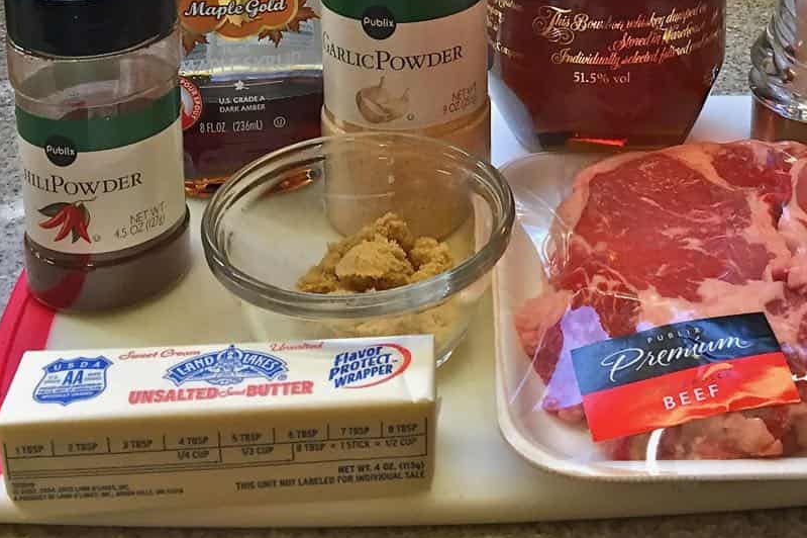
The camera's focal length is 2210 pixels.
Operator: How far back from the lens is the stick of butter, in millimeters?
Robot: approx. 634 mm
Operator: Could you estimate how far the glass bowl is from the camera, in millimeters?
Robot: approx. 764 mm
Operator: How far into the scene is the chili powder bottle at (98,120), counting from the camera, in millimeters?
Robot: approx. 690 mm
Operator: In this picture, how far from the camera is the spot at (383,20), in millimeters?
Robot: approx. 737 mm
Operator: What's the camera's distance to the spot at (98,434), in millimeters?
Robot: approx. 631 mm
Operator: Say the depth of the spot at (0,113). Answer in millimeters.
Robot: approx. 864 mm
